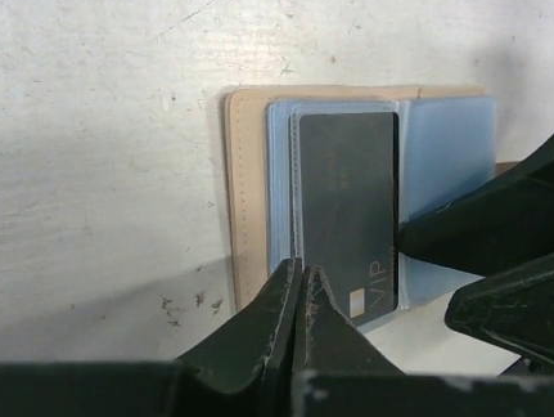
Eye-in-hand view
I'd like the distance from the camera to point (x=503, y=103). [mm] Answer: Approximately 279 millimetres.
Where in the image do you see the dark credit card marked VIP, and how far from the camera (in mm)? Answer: (x=347, y=211), 193 millimetres
